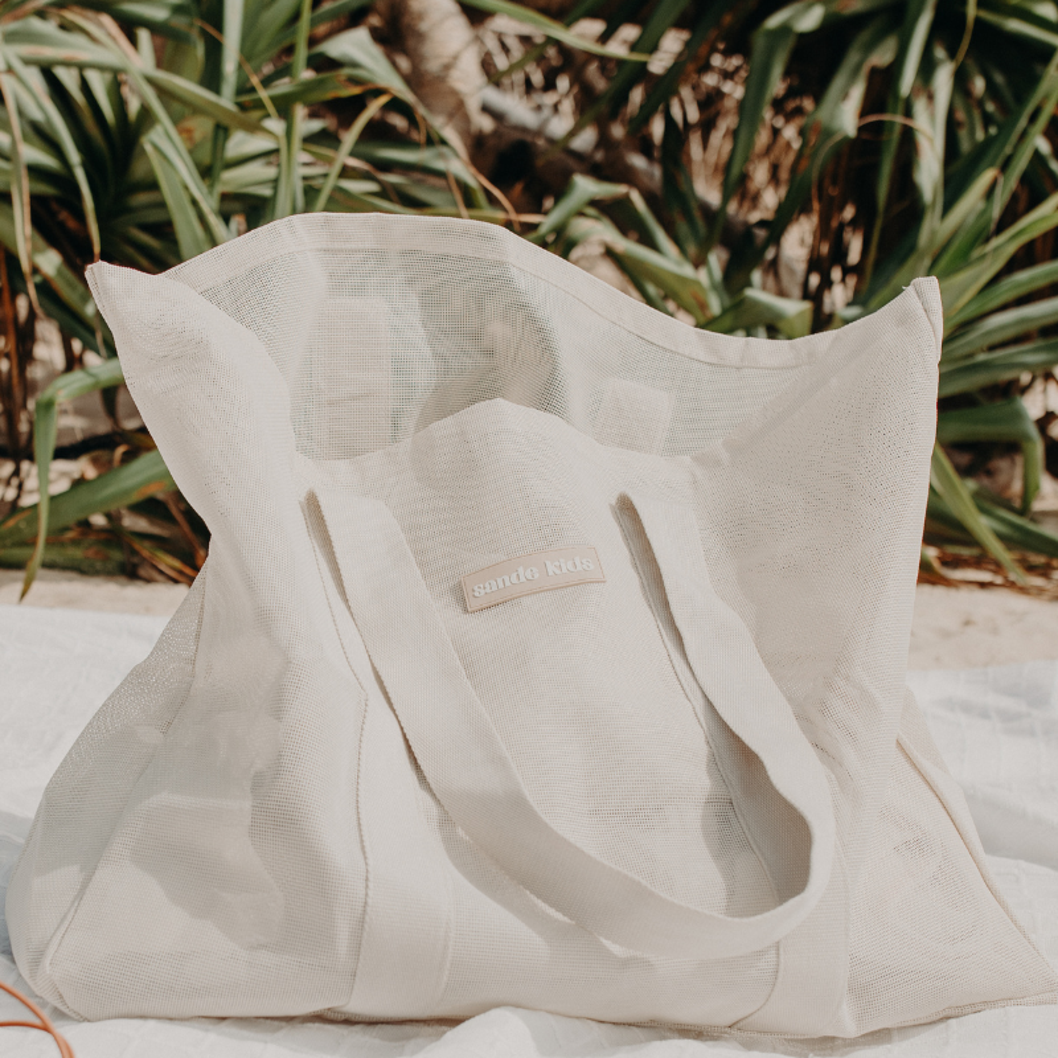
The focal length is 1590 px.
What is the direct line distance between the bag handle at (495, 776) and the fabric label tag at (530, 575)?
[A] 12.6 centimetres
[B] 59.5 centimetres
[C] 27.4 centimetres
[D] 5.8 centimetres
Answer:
[A] 12.6 centimetres
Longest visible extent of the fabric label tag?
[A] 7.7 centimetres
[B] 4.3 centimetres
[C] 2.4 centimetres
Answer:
[A] 7.7 centimetres
